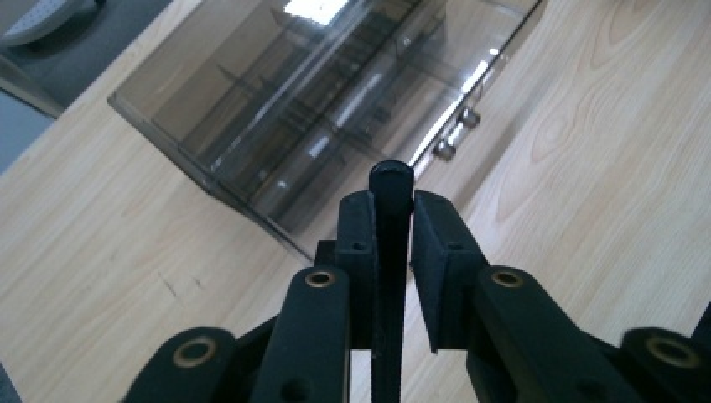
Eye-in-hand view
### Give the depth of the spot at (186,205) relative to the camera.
33.7 cm

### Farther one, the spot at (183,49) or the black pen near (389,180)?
The spot at (183,49)

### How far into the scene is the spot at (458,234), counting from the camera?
8.1 cm

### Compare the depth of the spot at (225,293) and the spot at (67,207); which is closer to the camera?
The spot at (225,293)

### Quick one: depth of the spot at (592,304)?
23.6 cm

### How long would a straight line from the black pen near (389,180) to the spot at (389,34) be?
20.1 cm

